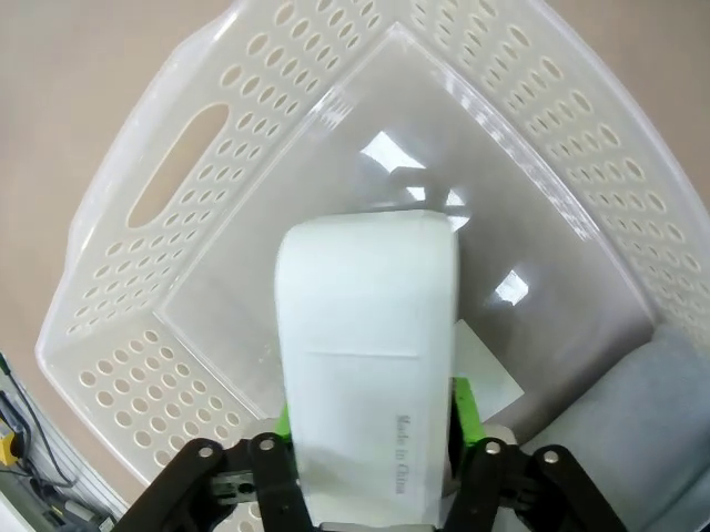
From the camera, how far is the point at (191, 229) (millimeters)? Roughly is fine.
172 mm.
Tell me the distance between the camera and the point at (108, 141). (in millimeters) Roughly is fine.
186 mm.
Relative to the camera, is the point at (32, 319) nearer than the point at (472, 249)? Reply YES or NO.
NO.
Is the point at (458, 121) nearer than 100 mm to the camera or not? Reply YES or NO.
NO.
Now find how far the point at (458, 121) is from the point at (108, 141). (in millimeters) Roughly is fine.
184 mm.
